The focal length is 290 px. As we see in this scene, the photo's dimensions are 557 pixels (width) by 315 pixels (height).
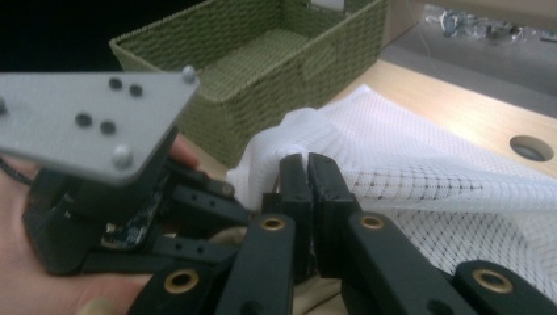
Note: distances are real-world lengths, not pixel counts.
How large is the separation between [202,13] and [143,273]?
519 millimetres

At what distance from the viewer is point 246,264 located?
6.9 cm

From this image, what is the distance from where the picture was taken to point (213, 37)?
54.6 centimetres

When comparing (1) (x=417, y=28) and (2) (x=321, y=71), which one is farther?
(1) (x=417, y=28)

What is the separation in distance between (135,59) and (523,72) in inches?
78.70

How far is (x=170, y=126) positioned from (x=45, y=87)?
0.098 ft

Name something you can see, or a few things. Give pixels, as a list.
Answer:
- mesh bag [421, 183]

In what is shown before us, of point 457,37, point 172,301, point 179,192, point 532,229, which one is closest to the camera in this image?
point 172,301

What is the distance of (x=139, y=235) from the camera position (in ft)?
0.311

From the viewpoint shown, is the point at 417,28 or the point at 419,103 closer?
the point at 419,103

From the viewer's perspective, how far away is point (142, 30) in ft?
1.467

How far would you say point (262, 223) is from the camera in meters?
0.085

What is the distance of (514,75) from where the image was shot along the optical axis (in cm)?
157.2

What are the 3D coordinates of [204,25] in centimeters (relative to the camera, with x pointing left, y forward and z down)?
(13.5, 52.2, -24.2)

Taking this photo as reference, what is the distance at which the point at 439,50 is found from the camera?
177.8 cm

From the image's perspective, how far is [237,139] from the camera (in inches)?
13.81

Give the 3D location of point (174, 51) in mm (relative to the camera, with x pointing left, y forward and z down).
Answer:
(182, 500, -186)

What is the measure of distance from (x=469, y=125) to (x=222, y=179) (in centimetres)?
36.6
